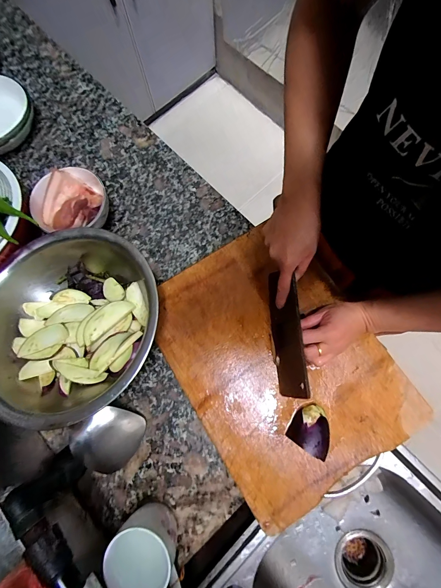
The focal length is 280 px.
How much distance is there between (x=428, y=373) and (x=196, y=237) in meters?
1.145

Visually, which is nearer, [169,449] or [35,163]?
[169,449]

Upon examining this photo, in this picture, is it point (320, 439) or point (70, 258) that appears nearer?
point (320, 439)

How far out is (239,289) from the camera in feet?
1.512

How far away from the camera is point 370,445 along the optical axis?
0.403m

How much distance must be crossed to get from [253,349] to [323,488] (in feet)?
0.689

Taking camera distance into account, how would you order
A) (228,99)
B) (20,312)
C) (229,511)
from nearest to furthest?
(229,511) < (20,312) < (228,99)

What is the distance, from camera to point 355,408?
1.361ft

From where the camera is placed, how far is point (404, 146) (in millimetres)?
211

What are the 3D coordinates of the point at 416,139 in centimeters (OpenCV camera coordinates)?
(14.2, -11.2, 20.3)

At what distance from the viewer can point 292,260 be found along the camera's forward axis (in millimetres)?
351

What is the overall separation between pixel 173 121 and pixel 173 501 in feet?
5.588

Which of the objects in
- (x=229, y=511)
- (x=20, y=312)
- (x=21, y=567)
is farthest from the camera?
(x=20, y=312)

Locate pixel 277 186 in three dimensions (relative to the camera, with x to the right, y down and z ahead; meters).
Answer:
(0.264, -0.496, 1.289)

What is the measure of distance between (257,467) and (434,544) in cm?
44.7

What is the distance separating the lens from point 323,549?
537 millimetres

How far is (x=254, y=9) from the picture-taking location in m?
1.199

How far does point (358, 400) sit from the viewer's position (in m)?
0.415

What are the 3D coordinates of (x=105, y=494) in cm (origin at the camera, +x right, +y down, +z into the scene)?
(-17.1, 29.7, 41.4)

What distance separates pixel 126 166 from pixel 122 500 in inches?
22.40

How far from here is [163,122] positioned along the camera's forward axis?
151.0cm

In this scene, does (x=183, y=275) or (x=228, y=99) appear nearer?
(x=183, y=275)

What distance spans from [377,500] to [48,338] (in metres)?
0.682
